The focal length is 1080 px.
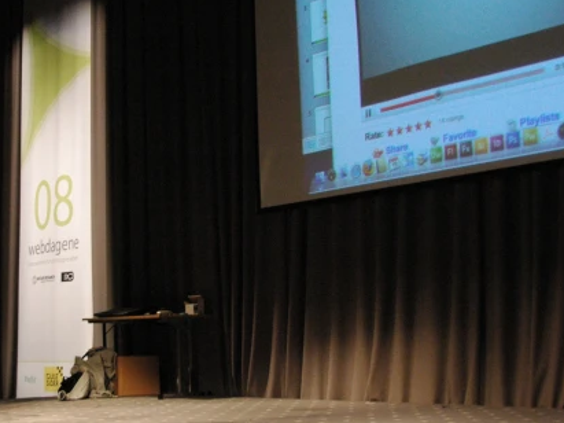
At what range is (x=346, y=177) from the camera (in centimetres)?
565

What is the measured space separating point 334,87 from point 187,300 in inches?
67.5

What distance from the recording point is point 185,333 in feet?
22.9

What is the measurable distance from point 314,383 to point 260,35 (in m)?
2.04

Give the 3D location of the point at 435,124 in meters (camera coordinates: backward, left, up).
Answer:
(-5.18, -0.72, 0.41)

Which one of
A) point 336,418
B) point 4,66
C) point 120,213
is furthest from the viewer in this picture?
point 4,66

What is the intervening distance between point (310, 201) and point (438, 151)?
0.98m

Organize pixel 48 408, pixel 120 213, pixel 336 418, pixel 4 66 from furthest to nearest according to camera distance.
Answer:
pixel 4 66, pixel 120 213, pixel 48 408, pixel 336 418

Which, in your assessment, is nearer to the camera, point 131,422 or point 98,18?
point 131,422

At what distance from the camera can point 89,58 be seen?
787 cm

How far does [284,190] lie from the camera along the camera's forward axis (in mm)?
6136

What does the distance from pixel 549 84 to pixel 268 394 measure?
265 cm

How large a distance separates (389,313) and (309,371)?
68cm

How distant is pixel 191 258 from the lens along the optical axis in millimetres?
7066

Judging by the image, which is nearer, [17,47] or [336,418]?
[336,418]

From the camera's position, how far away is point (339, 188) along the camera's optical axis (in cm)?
569

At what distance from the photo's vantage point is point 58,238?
8092 millimetres

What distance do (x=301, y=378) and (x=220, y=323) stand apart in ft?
2.57

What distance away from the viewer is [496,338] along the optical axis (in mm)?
5228

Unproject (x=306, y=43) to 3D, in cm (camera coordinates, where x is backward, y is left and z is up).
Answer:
(-598, -14, 93)

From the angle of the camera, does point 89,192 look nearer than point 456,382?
No

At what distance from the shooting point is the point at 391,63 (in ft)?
17.7

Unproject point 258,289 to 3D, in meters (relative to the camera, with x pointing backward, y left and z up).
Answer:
(-6.52, 0.14, -0.47)
